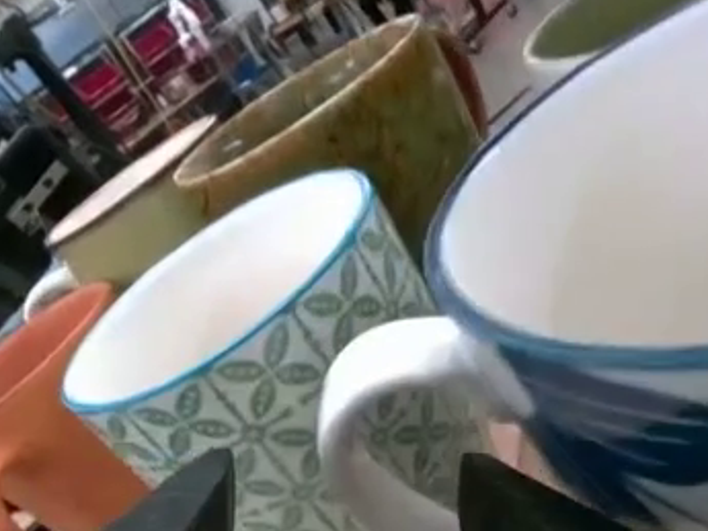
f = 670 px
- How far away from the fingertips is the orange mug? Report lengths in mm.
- About 163mm.
